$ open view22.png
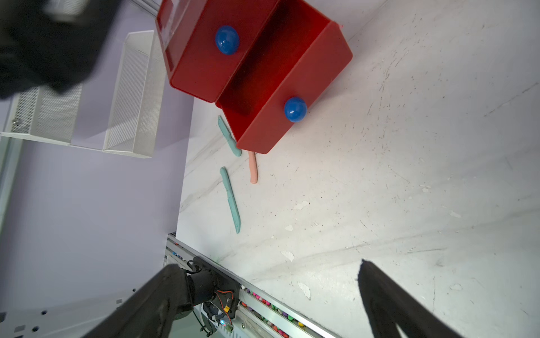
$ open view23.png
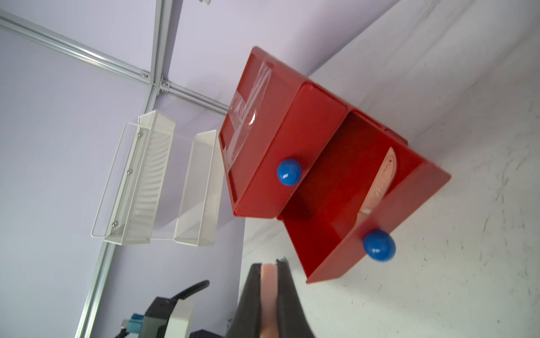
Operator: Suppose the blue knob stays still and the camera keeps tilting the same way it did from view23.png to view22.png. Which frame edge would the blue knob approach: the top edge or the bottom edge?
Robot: the top edge
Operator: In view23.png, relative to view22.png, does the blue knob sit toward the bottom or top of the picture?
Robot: bottom
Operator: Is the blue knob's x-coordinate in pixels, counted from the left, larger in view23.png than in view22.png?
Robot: yes
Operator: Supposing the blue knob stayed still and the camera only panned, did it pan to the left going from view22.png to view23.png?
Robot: yes
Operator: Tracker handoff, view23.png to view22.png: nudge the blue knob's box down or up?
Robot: up
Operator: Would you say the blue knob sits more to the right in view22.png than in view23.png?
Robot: no
